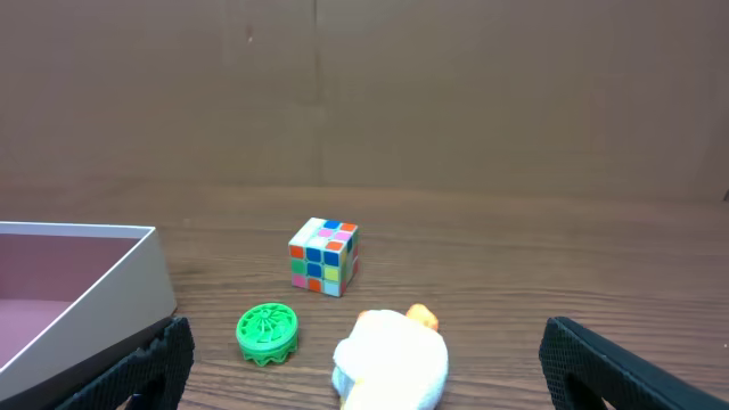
[INFO] end effector to the cube at (325, 243) axial: 25.1 cm
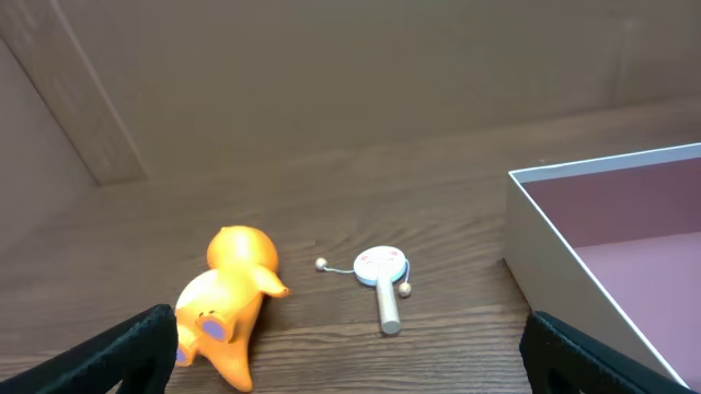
[INFO] end effector to the orange toy at (220, 300) axial: 12.0 cm
